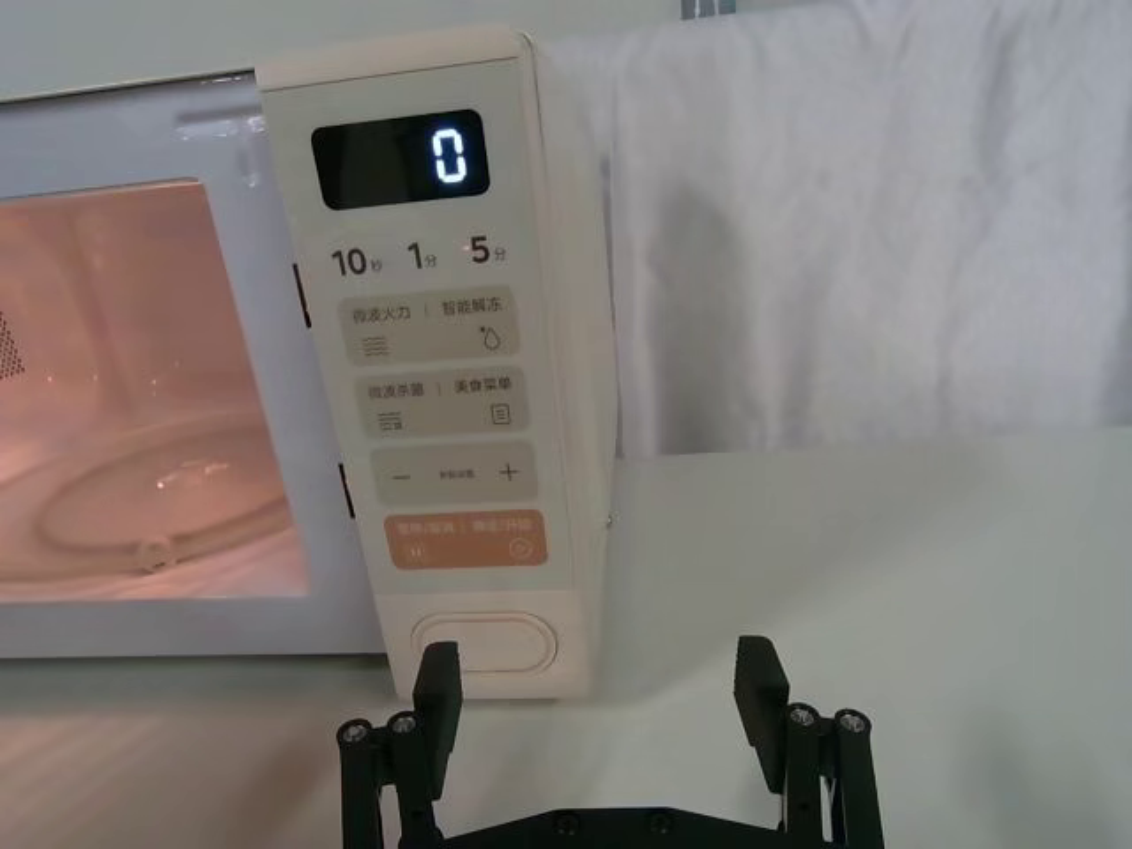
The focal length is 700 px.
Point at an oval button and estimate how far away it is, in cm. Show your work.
Location: (504, 641)
Endpoints: (413, 642), (556, 642)
Span in the image = 556 - 413 = 143 px
Physical span ~ 5.6 cm
Distance from the camera = focal length * physical span / span in the image = 700 * 5.6 / 143 = 27.4 cm
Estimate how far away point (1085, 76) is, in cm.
48.3
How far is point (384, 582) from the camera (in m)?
0.262
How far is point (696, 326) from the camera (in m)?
0.563
